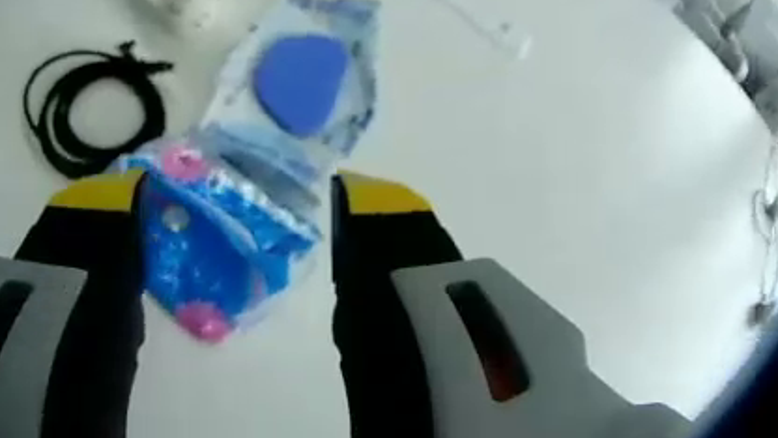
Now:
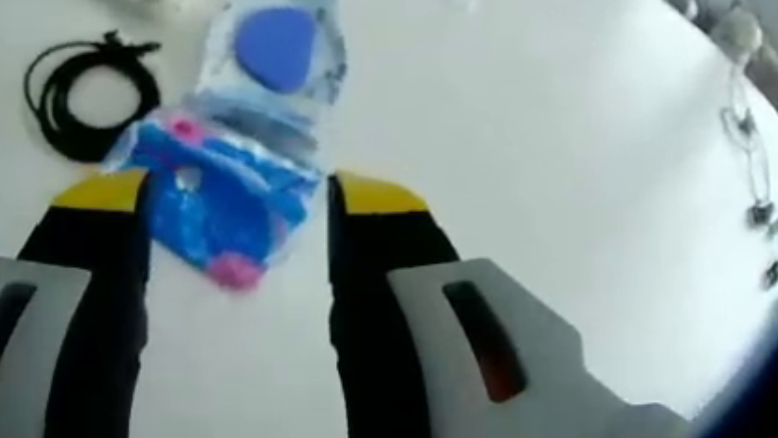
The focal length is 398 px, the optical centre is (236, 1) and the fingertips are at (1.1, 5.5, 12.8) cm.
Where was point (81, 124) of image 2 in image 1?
[80, 142]
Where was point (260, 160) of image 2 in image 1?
[255, 209]
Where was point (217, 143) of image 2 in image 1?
[213, 185]
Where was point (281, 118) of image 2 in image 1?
[285, 169]
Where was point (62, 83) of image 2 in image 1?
[66, 93]
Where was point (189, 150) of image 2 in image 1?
[180, 193]
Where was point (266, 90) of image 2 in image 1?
[280, 131]
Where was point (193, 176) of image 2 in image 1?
[181, 217]
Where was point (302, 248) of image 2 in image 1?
[282, 309]
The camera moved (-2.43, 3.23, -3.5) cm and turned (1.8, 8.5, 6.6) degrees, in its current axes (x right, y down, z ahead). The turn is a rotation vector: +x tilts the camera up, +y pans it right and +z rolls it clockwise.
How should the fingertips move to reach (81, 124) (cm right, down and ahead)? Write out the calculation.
Match in image 1: (80, 142)
Lens distortion: too large to triangulate
Depth by eye: about 28.2 cm
Right of the camera: about -12.1 cm
Down from the camera: about 9.5 cm
From the fingertips = (right, down, depth) - fingertips = (-12.1, 9.5, 28.2) - (1.1, 5.5, 12.8) = (-13.2, 4.0, 15.4) cm
Would the fingertips close on that exact spot? no
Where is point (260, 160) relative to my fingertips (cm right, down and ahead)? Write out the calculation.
Match in image 1: (255, 209)
Lens distortion: too large to triangulate
Depth by eye: about 27.5 cm
Right of the camera: about 1.8 cm
Down from the camera: about 11.6 cm
From the fingertips = (right, down, depth) - fingertips = (1.8, 11.6, 27.5) - (1.1, 5.5, 12.8) = (0.7, 6.1, 14.7) cm
Would the fingertips close on that exact spot? no
